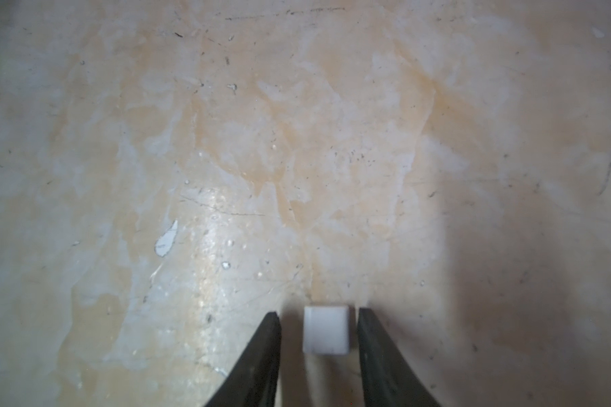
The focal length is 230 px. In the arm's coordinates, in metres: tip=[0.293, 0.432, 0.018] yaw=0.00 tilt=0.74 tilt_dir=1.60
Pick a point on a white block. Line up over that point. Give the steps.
White block: at (326, 340)
Going straight down, the gripper lands at: (317, 330)
Error right in the picture ≈ 0.004 m
Error up in the picture ≈ -0.003 m
Picture right, in the arm's axes = (cos(yaw), sin(yaw)) = (cos(0.00), sin(0.00)) = (1.000, 0.000)
Picture up, in the arm's axes = (-sin(yaw), cos(yaw)) = (0.000, 1.000)
Move = error right * picture right + error up * picture up = 0.004 * (1.000, 0.000) + (-0.003) * (0.000, 1.000) = (0.004, -0.003) m
New position = tip + move = (0.293, 0.432) + (0.004, -0.003) = (0.297, 0.429) m
Length of the move = sqrt(0.004^2 + (-0.003)^2) = 0.005 m
Lined up before moving (within 0.02 m)? 0.005 < 0.02, so yes
